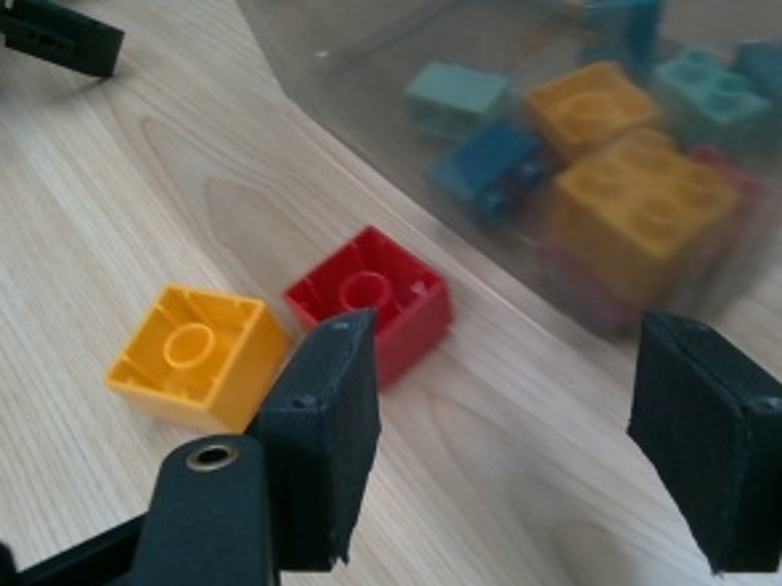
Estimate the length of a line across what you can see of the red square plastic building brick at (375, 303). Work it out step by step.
Real size ≈ 3.6 cm
Opposite edges: (324, 263), (431, 347)
Size in pixels = √((431 − 324)² + (347 − 263)²) = 136 px
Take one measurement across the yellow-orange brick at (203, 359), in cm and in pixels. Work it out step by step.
Real size ≈ 3.5 cm
Opposite edges: (165, 417), (244, 297)
Size in pixels = √((244 − 165)² + (417 − 297)²) = 144 px
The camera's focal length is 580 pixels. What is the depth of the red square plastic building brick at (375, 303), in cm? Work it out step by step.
Distance = focal length × real size ÷ size in pixels = 580 × 3.6 ÷ 136 = 15.4 cm
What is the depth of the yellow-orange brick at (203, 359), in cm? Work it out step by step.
Distance = focal length × real size ÷ size in pixels = 580 × 3.5 ÷ 144 = 14.1 cm
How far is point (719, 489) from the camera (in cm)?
7.5
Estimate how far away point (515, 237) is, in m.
0.166
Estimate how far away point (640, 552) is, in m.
0.126
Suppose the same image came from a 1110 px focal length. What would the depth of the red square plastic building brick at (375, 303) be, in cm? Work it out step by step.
Distance = focal length × real size ÷ size in pixels = 1110 × 3.6 ÷ 136 = 29.4 cm
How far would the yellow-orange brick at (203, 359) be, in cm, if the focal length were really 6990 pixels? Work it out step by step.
Distance = focal length × real size ÷ size in pixels = 6990 × 3.5 ÷ 144 = 169.9 cm
